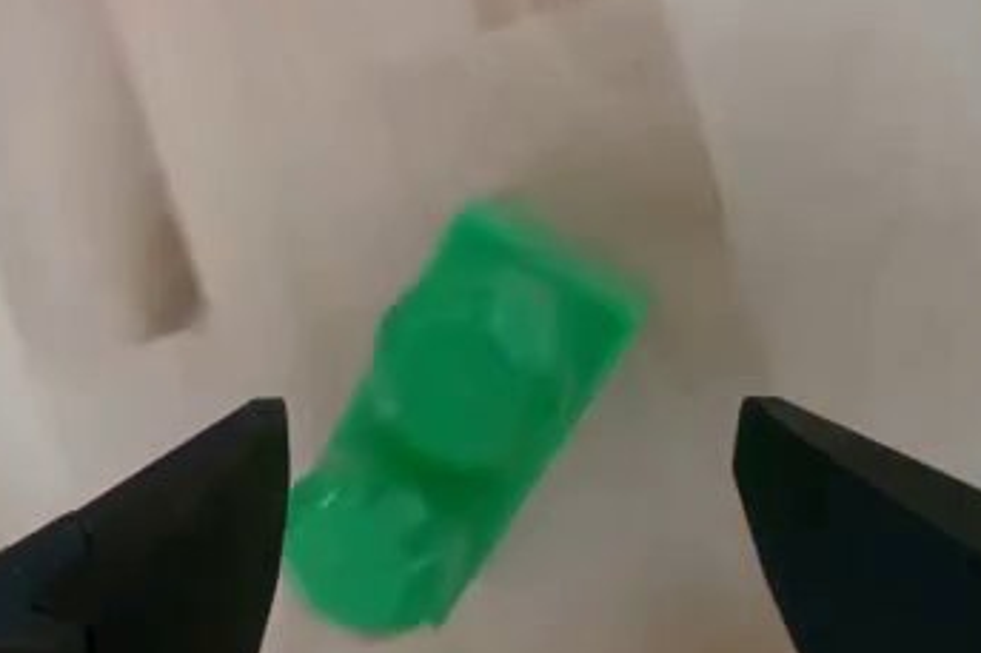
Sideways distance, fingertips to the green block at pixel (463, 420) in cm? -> 0.5 cm left.
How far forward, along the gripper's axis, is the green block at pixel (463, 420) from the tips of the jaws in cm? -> Approx. 1.2 cm.
